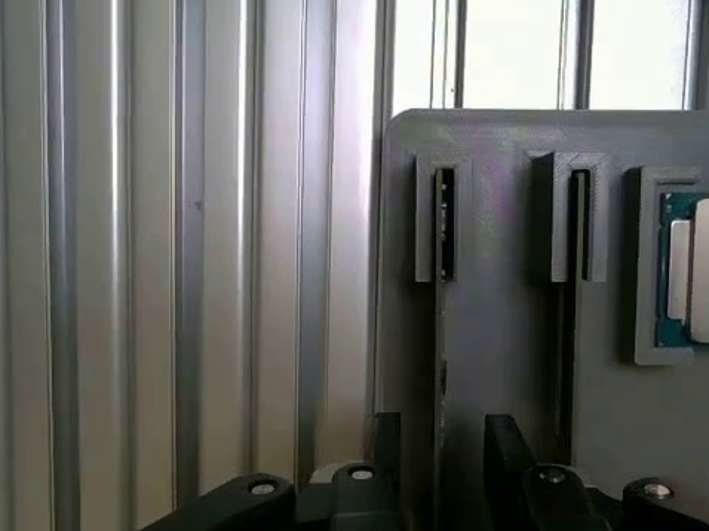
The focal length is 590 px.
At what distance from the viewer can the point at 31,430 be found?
0.647 feet

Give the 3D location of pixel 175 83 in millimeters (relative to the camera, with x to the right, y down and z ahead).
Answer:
(-56, -57, 187)

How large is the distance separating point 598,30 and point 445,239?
0.282 feet

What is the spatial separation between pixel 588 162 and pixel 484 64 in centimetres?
5.1

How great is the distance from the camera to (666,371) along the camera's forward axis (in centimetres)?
17.3

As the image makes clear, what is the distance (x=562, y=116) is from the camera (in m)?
0.171

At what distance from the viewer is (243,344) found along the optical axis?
7.55 inches

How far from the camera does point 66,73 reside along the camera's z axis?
7.51 inches

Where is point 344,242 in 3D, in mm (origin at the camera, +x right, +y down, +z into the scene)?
(-3, -7, 187)

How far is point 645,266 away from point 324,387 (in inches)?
4.15

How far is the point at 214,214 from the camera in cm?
18.9

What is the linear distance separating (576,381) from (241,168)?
0.399 feet

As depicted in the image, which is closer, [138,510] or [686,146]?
[686,146]

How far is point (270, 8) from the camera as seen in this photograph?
184 millimetres

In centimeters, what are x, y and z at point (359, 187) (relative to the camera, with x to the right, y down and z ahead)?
(0.2, -2.5, 18.5)

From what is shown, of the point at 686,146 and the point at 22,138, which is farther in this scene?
the point at 22,138

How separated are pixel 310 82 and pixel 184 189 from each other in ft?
0.173

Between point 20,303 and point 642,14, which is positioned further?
point 20,303

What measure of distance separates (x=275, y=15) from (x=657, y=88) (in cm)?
12.2

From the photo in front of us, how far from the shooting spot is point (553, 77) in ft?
0.585

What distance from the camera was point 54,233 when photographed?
19.4 cm
